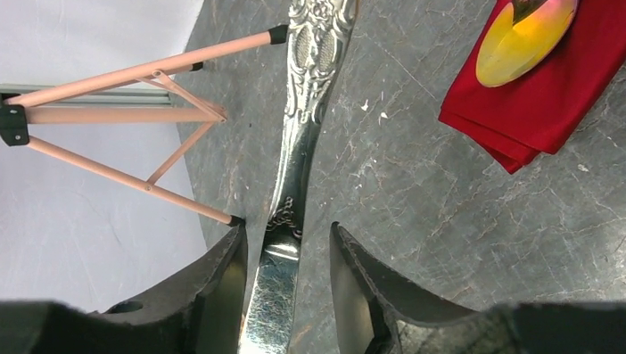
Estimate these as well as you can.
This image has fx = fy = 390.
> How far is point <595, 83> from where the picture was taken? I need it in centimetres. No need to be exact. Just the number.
20
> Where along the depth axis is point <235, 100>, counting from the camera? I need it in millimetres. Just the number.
579
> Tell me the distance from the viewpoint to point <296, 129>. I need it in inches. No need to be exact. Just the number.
5
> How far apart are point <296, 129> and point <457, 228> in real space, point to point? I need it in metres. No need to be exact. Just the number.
0.21
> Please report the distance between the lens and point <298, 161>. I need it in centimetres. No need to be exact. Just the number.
13
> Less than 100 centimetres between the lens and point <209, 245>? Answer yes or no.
Yes.
